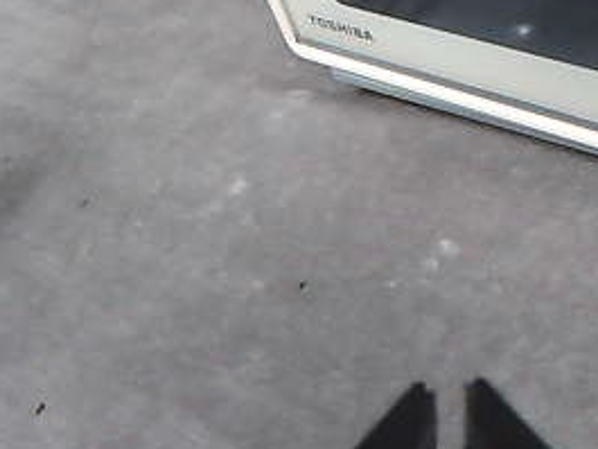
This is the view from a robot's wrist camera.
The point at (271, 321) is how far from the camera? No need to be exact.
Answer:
~18 inches
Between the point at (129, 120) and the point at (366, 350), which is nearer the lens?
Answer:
the point at (366, 350)
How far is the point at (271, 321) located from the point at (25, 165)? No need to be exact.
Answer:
~8 inches
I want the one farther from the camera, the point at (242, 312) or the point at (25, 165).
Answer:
the point at (25, 165)
